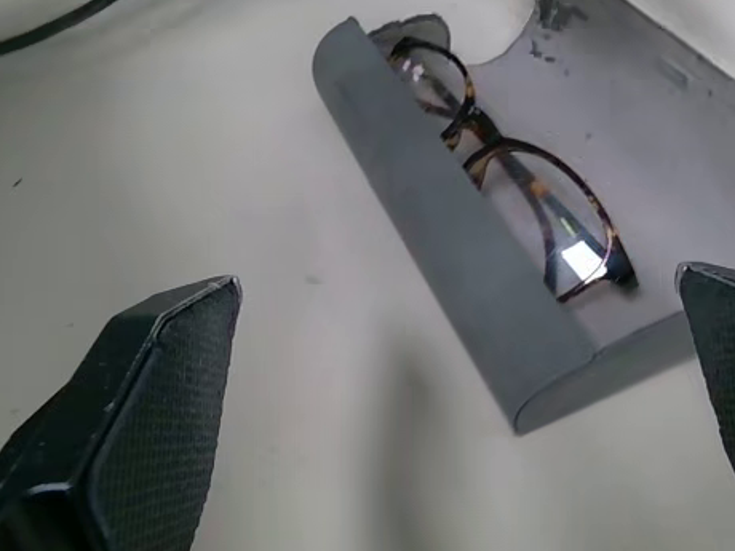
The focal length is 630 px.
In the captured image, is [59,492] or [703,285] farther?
[703,285]

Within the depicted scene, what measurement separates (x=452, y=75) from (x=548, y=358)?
14.1 centimetres

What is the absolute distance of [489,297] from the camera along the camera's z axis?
0.524ft

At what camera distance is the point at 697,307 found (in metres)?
0.094

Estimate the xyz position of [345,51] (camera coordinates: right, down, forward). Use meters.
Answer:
(-0.007, -0.079, 0.219)

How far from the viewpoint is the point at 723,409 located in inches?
3.40

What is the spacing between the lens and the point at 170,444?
0.073 m

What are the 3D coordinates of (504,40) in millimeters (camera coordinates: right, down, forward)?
(60, -103, 270)

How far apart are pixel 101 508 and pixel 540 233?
0.166 metres

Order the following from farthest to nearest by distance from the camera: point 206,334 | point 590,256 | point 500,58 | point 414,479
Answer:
1. point 500,58
2. point 590,256
3. point 414,479
4. point 206,334

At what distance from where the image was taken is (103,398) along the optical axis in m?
0.065

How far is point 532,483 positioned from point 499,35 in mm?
197

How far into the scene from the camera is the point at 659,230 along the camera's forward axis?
0.200 meters

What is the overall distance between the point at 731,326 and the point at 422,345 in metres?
0.102

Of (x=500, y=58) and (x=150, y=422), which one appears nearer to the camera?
(x=150, y=422)

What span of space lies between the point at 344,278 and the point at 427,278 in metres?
0.027

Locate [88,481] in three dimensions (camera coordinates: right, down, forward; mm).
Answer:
(-25, 19, 59)

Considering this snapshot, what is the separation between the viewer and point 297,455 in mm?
159

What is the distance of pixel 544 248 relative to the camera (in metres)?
0.197

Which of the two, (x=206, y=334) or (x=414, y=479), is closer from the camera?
(x=206, y=334)

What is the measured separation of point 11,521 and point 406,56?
0.700 ft

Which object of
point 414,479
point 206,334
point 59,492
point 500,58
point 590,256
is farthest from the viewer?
point 500,58

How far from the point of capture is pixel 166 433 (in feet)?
0.239
